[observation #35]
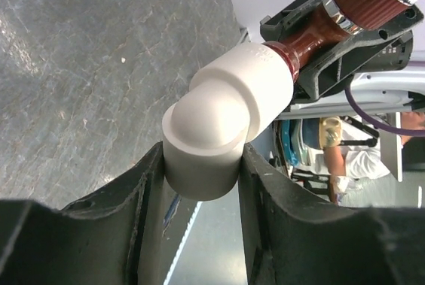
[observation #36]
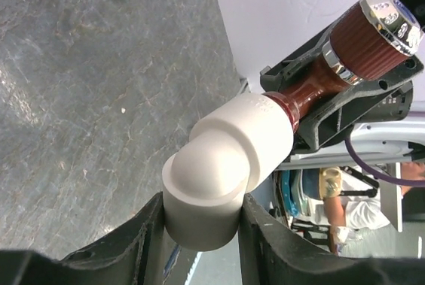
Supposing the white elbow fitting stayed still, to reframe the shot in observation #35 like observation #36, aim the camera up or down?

Up

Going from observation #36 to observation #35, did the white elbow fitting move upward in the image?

Yes

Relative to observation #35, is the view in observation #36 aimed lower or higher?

Higher

